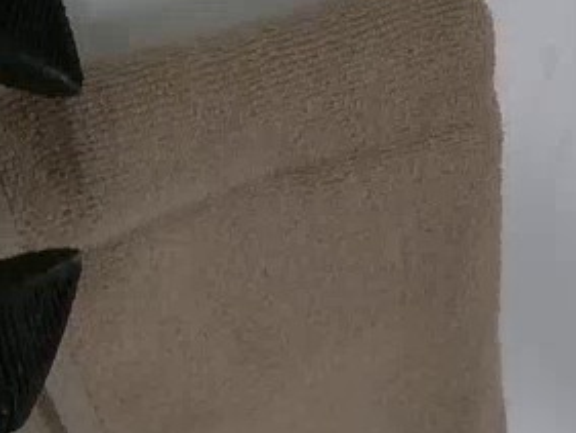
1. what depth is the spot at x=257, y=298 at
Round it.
0.26 m
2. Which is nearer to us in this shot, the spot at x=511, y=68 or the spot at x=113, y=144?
the spot at x=113, y=144
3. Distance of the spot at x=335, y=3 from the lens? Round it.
0.23 m
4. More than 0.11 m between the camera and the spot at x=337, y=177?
yes
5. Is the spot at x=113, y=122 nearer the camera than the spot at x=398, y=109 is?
yes
